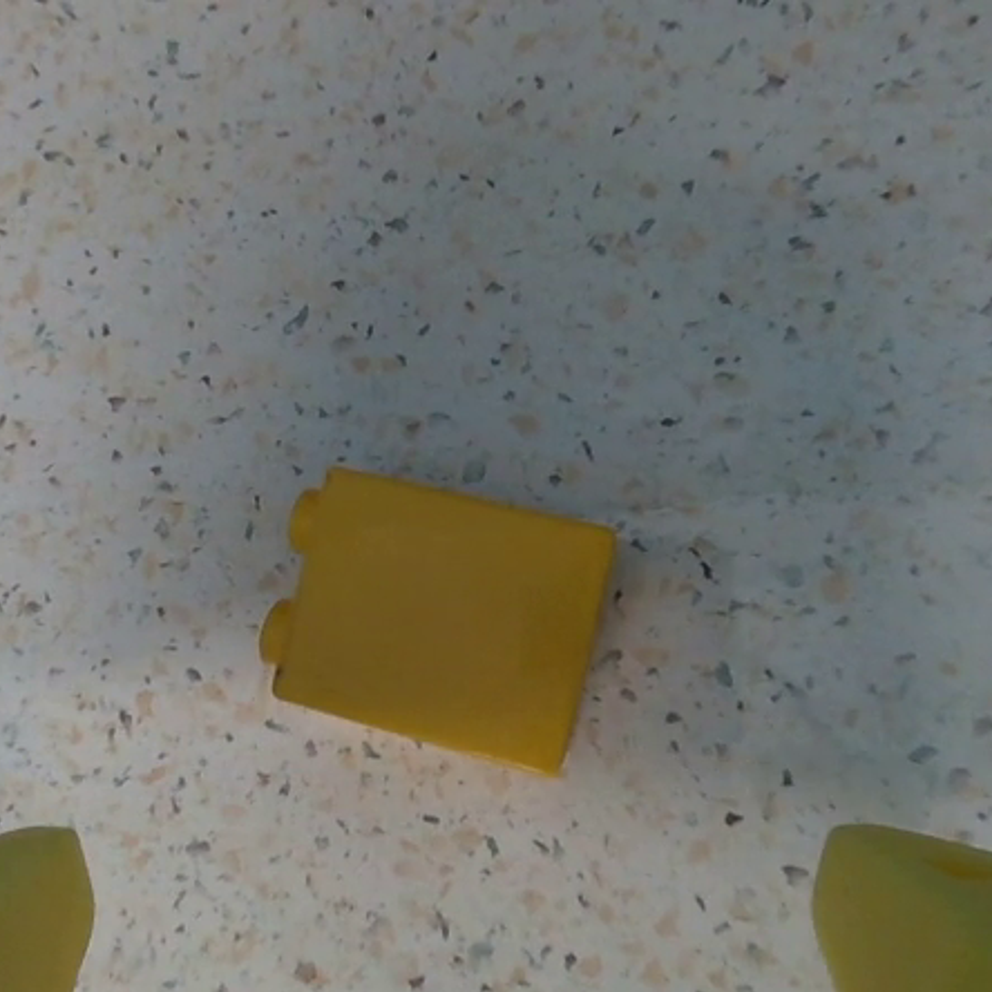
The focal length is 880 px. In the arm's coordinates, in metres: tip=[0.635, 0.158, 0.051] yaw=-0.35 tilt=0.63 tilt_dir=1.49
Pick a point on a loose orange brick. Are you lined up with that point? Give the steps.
Loose orange brick: at (439, 615)
Spot straight below the gripper: (489, 821)
Offset right in the image ≈ -0.004 m
Offset up in the image ≈ 0.027 m
Image right, in the arm's axes = (cos(yaw), sin(yaw)) = (cos(-0.35), sin(-0.35)) = (0.939, -0.343)
Image up, in the arm's axes = (-sin(yaw), cos(yaw)) = (0.343, 0.939)
Move = offset right × image right + offset up × image up = -0.004 × (0.939, -0.343) + 0.027 × (0.343, 0.939) = (0.006, 0.027) m
New position = tip + move = (0.635, 0.158) + (0.006, 0.027) = (0.641, 0.185) m
Length of the move = √(0.006² + 0.027²) = 0.028 m
Lined up (within 0.02 m)? 0.028 ≥ 0.02, so no
